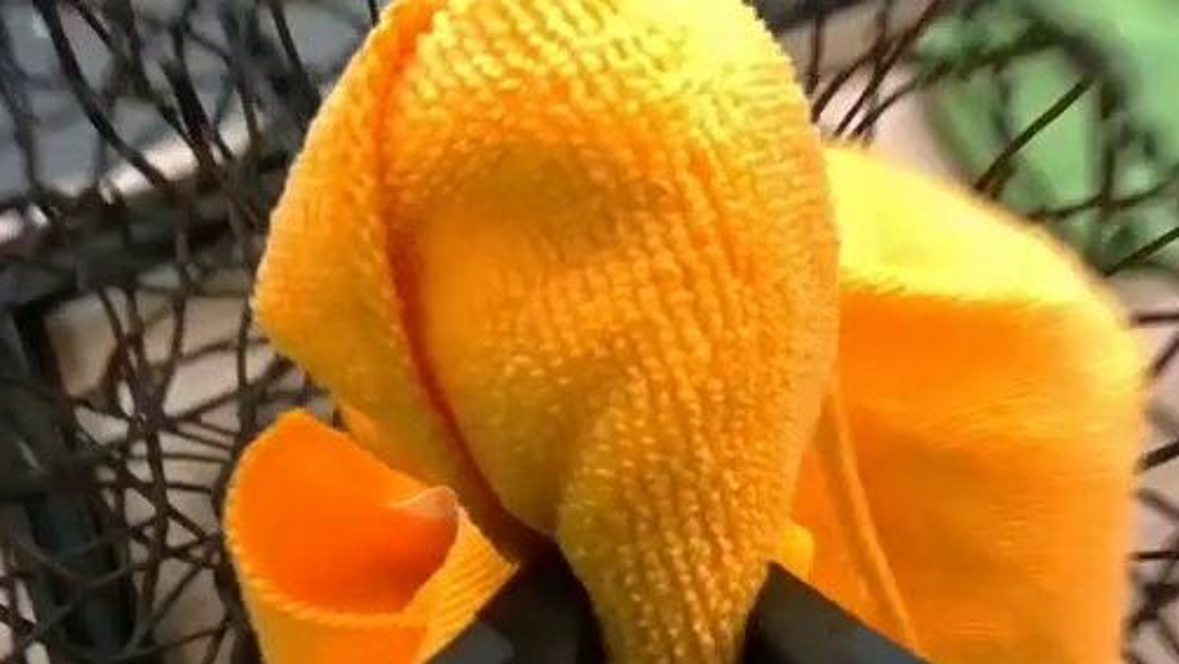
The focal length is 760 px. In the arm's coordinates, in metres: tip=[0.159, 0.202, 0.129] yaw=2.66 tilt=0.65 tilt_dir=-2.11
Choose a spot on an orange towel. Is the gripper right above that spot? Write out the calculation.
Orange towel: at (652, 634)
Where the gripper would land: (651, 561)
Gap right in the image ~ -0.003 m
Gap up in the image ~ -0.011 m
Image right, in the arm's axes = (cos(yaw), sin(yaw)) = (cos(2.66), sin(2.66)) = (-0.886, 0.463)
Image up, in the arm's axes = (-sin(yaw), cos(yaw)) = (-0.463, -0.886)
Move = gap right * image right + gap up * image up = -0.003 * (-0.886, 0.463) + (-0.011) * (-0.463, -0.886) = (0.008, 0.008) m
Target = tip + move = (0.159, 0.202) + (0.008, 0.008) = (0.167, 0.210) m
Distance to move = sqrt(0.008**2 + 0.008**2) = 0.011 m
Lined up (within 0.02 m)? 0.011 < 0.02, so yes
